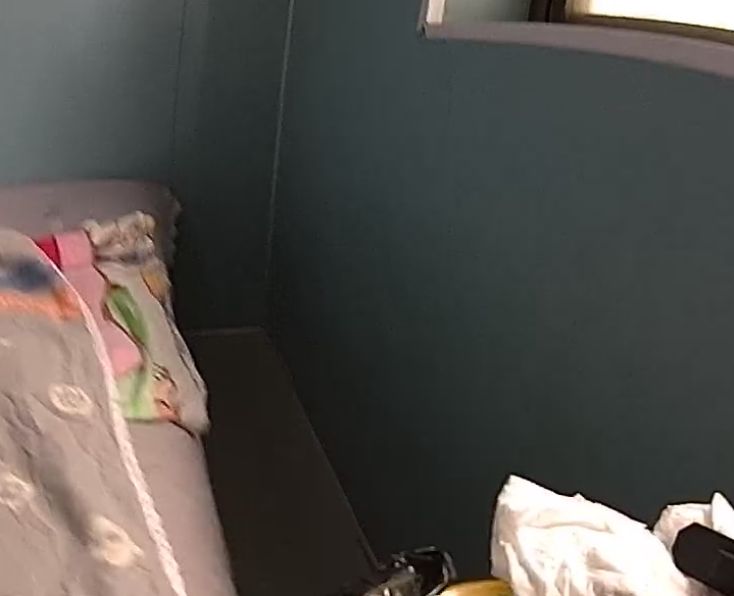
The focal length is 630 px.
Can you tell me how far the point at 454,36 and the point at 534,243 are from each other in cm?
33.1

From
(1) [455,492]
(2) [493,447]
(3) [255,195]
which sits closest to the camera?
(2) [493,447]

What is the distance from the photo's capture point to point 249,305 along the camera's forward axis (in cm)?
180.7

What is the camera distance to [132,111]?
1497 millimetres

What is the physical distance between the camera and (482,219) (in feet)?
2.394

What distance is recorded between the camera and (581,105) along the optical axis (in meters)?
0.554

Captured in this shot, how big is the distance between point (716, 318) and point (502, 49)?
1.345 ft

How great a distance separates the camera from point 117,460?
46.9cm

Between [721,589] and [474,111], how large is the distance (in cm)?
65.9

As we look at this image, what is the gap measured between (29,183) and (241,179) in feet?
1.861

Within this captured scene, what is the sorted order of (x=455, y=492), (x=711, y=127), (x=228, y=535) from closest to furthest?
(x=711, y=127), (x=455, y=492), (x=228, y=535)

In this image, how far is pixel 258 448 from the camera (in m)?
1.302

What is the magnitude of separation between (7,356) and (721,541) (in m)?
0.602

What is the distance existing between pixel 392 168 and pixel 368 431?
449mm

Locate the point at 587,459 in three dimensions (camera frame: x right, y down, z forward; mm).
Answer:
(206, 142, 544)

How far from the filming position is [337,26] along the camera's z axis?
121.5cm

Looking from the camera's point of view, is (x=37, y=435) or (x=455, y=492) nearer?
(x=37, y=435)

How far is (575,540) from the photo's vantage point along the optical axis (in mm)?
175

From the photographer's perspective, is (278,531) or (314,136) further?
(314,136)

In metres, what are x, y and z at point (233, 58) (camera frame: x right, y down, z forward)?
(-0.333, -0.641, 1.535)

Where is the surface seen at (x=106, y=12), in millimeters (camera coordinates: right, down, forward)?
(-626, -762, 1378)

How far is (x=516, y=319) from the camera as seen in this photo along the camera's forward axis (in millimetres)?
663

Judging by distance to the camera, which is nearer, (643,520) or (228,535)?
(643,520)
